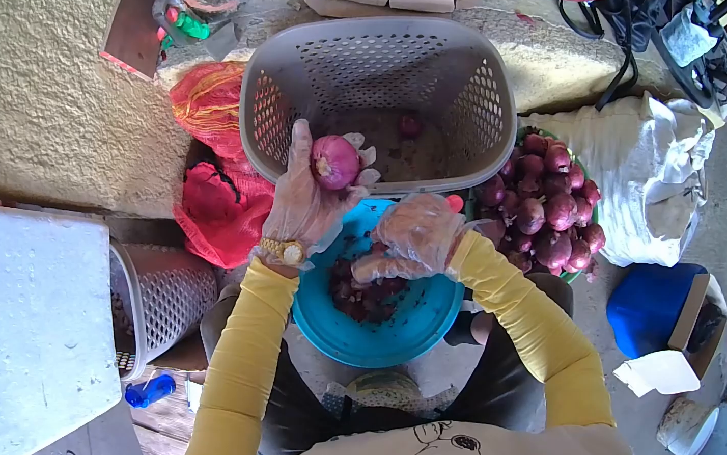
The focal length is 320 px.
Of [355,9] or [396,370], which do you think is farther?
[396,370]

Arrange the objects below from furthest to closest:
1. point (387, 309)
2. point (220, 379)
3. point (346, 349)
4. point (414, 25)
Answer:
point (387, 309)
point (346, 349)
point (414, 25)
point (220, 379)

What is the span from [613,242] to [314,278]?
0.79 meters

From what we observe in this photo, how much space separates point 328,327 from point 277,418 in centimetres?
38.1

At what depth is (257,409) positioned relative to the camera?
29.9cm

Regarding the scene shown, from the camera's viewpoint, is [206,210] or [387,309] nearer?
[206,210]

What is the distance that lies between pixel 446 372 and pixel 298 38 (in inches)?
34.94

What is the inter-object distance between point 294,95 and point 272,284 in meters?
0.48

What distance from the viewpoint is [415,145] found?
840 millimetres

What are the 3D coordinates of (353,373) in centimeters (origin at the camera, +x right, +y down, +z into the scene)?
(-1.9, 42.7, 85.6)

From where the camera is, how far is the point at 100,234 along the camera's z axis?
0.42 meters

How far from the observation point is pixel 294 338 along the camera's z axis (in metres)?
0.84

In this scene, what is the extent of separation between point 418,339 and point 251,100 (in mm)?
612

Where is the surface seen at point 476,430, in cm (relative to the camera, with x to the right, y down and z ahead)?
(12.6, 21.2, 26.7)

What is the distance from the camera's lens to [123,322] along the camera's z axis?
701mm

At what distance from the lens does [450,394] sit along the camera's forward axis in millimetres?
573

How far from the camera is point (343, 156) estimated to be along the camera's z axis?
33.2 centimetres

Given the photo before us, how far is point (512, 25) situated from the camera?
52.1cm

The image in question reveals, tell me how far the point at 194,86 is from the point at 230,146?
15.2 cm

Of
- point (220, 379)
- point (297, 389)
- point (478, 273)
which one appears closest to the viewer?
point (220, 379)

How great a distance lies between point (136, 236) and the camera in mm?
904

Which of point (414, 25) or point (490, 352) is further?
point (414, 25)

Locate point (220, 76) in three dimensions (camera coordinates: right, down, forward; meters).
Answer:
(-0.286, -0.310, 0.542)
